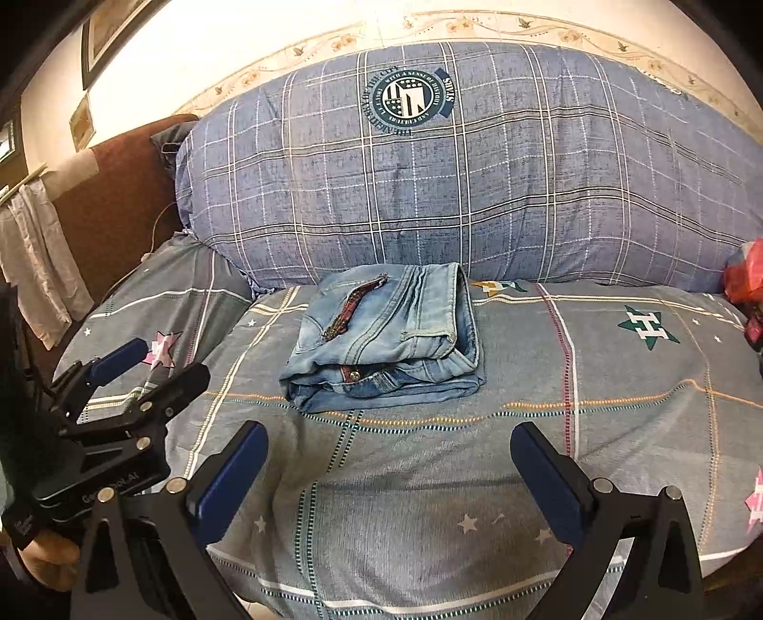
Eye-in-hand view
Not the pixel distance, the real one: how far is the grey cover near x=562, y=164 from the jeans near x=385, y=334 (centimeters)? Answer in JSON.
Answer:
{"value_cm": 40.9}
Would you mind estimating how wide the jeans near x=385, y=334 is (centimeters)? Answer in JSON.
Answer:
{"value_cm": 21.2}
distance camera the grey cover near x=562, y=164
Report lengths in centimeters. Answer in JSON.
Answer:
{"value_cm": 35.8}
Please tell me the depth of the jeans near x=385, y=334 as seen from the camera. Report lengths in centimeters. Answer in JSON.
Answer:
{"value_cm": 29.5}
